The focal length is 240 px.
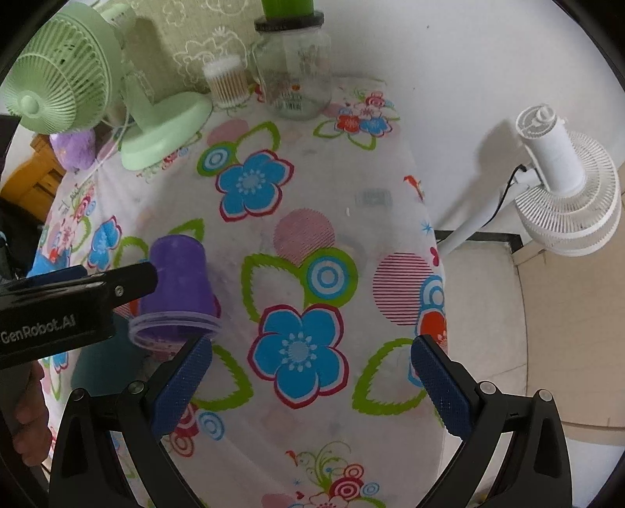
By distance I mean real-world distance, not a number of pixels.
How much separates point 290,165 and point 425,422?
0.928 feet

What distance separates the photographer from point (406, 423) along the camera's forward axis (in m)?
0.16

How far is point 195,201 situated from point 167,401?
22.4 cm

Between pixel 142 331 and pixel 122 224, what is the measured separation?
0.617ft

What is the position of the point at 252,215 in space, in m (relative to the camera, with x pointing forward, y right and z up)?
(0.225, -0.056, 0.050)

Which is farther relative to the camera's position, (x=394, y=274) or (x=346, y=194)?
(x=346, y=194)

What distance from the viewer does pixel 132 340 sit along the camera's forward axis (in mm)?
142

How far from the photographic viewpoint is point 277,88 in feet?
0.71

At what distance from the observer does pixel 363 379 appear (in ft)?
0.57

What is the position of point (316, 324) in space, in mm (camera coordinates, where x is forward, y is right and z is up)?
(190, 5, -46)

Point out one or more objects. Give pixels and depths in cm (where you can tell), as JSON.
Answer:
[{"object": "purple cup", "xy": [178, 291], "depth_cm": 15.1}, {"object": "white floor fan", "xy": [563, 187]}]

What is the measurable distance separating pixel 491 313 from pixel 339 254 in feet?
3.51

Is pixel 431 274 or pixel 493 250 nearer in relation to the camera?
pixel 431 274

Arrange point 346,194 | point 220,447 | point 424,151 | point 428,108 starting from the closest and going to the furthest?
point 220,447
point 346,194
point 428,108
point 424,151

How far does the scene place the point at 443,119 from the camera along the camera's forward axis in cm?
37.5

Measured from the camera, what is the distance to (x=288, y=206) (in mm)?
226

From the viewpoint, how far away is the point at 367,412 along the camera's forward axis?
0.17m

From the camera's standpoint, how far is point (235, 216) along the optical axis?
0.23m
